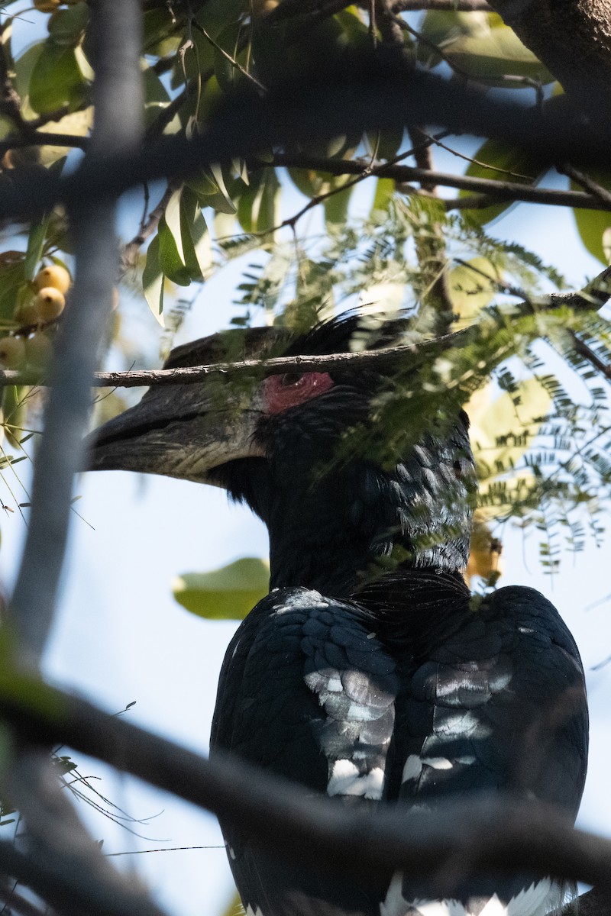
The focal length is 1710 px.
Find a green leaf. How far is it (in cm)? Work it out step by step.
Position in the image: (496, 58)
Edges: (445, 46), (552, 76)
Apparent size = √((552 - 445)² + (76 - 46)²) = 111 px
Physical size ≈ 6.4 cm
Distance from the camera = focal length · physical size / apparent size = 1710 · 6.4 / 111 = 98.6 cm
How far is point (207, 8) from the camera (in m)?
0.88
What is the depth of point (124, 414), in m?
0.98
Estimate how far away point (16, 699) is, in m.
0.45
